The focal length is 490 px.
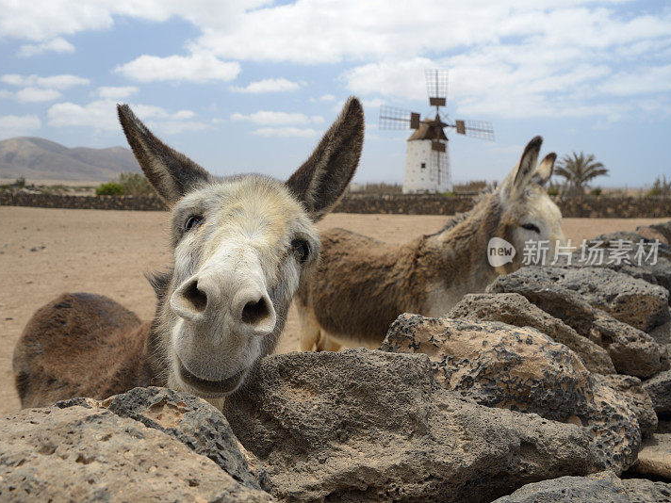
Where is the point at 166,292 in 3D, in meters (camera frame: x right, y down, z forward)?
(-0.81, 0.20, 2.30)

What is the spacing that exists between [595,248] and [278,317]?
355cm

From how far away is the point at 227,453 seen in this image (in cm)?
108

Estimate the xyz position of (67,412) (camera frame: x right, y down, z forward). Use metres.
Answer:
(-0.60, 0.36, 1.08)

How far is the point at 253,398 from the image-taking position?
153cm

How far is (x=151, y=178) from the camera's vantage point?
101 inches

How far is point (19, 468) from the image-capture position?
0.88 m

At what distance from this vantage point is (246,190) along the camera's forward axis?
220 cm

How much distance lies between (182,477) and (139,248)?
14.4m

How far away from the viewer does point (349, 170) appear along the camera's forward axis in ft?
8.93

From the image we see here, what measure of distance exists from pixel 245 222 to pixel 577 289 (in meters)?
2.20

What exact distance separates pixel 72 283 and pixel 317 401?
9.44 m

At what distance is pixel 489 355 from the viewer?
1711 millimetres

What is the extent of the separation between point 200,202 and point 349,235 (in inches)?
157

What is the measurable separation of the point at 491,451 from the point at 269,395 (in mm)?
655

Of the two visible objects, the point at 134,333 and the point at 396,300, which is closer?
the point at 134,333

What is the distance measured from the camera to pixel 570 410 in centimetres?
174

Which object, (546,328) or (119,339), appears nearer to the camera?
(546,328)

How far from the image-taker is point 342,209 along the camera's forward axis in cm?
2836

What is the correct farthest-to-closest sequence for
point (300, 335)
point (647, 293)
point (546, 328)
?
point (300, 335) > point (647, 293) > point (546, 328)

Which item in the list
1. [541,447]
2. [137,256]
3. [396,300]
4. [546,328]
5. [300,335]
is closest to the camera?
[541,447]

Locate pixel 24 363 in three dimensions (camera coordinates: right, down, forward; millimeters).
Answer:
(-2041, 734, 3129)

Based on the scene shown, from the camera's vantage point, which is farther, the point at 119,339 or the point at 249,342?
the point at 119,339
